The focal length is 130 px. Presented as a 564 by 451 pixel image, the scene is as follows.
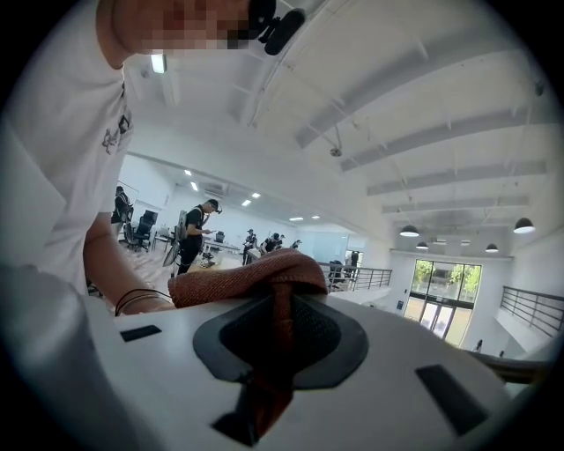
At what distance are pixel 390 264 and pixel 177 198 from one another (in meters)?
11.545

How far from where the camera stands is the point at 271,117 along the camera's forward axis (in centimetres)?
221.9

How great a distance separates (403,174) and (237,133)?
4316 millimetres

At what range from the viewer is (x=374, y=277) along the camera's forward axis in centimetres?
501.1

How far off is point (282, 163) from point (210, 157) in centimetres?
149.9

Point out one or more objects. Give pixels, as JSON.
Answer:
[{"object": "cloth", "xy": [255, 274]}]

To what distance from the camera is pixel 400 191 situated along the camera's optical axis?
328.7cm

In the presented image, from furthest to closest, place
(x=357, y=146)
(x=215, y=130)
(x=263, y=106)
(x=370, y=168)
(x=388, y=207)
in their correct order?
(x=388, y=207)
(x=370, y=168)
(x=357, y=146)
(x=215, y=130)
(x=263, y=106)

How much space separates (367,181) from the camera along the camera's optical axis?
3671 millimetres

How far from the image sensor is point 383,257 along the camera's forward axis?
18.025 ft

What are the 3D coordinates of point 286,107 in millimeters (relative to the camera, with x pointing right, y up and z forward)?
(76, 2171, 1984)

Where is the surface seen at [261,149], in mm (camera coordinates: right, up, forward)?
(-450, 1604, 2562)

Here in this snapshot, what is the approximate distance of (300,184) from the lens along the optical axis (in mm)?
3044

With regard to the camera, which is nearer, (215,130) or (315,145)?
(215,130)

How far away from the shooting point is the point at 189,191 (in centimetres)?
578.8

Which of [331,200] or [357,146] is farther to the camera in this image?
[331,200]

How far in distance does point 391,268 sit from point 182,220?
866.4 centimetres

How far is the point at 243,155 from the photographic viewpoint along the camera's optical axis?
7.903 ft
